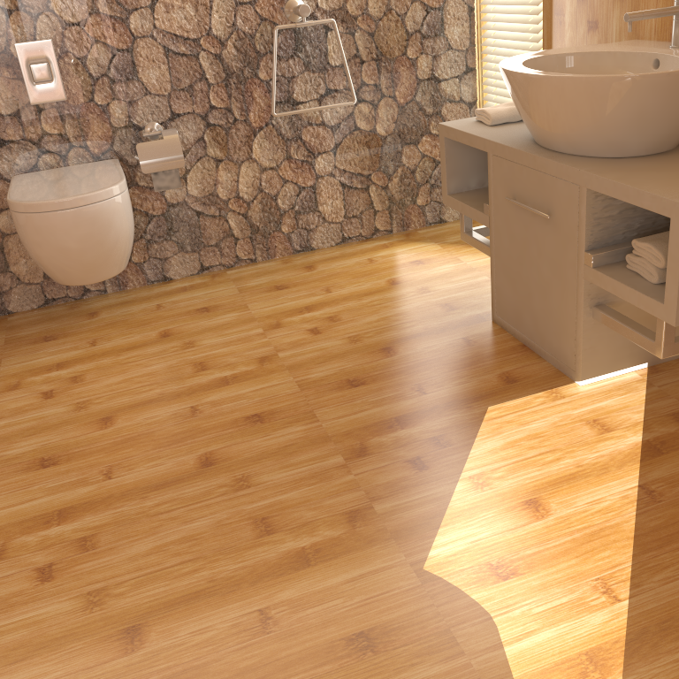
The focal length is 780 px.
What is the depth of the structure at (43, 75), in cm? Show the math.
Edge pixels: (32, 41), (49, 102)
True span ≈ 21.5 cm
Span in pixels = √((49 − 32)² + (102 − 41)²) = 63 px
Depth = focal length × true span / span in pixels = 780 × 21.5 / 63 = 266.2 cm
